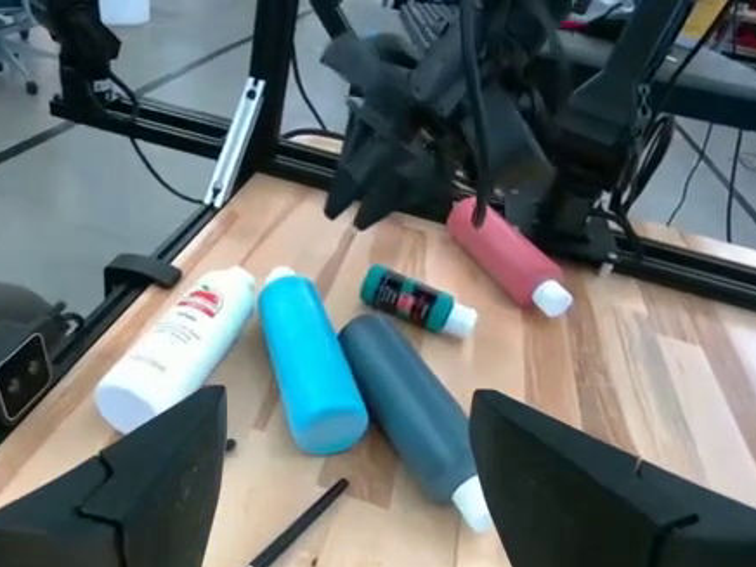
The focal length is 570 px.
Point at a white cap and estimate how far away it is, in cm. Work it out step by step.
Pixel: (467, 496)
Endpoints: (463, 482), (478, 530)
Size in the image = √((478 − 463)² + (530 − 482)²) = 50 px
Actual size ≈ 2.7 cm
Distance = focal length × actual size ÷ size in the image = 570 × 2.7 ÷ 50 = 30.8 cm
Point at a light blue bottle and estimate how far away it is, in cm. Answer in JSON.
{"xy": [321, 399], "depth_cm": 34.5}
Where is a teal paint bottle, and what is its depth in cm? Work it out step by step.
Pixel: (397, 295)
Endpoints: (365, 281), (472, 326)
Size in the image = √((472 − 365)² + (326 − 281)²) = 116 px
Actual size ≈ 9.7 cm
Distance = focal length × actual size ÷ size in the image = 570 × 9.7 ÷ 116 = 47.7 cm
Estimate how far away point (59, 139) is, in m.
2.623
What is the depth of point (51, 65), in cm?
330.8
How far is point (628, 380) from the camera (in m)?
0.479
